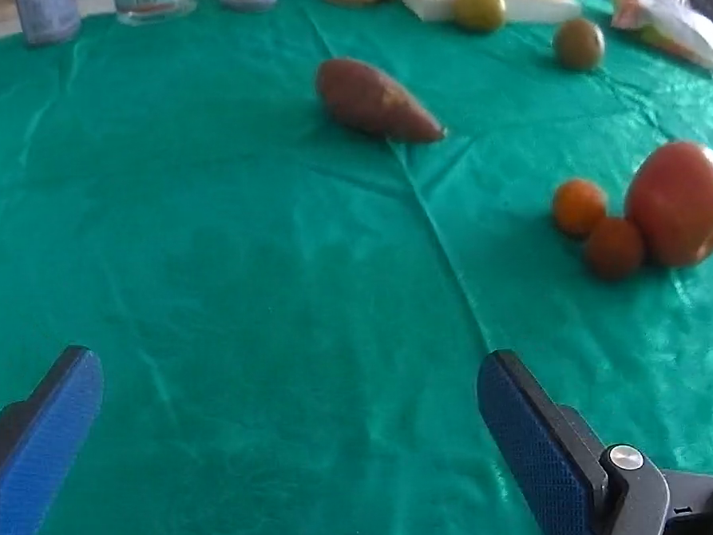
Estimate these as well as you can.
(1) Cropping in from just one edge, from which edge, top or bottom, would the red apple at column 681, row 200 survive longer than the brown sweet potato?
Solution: top
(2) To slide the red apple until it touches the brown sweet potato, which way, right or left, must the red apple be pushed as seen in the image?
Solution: left
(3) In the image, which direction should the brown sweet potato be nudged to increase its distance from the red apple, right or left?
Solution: left
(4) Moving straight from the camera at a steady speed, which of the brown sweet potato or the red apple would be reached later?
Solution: the brown sweet potato
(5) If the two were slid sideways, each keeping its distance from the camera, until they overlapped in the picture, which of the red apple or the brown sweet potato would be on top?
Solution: the red apple
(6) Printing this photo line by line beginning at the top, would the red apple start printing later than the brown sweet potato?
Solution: yes
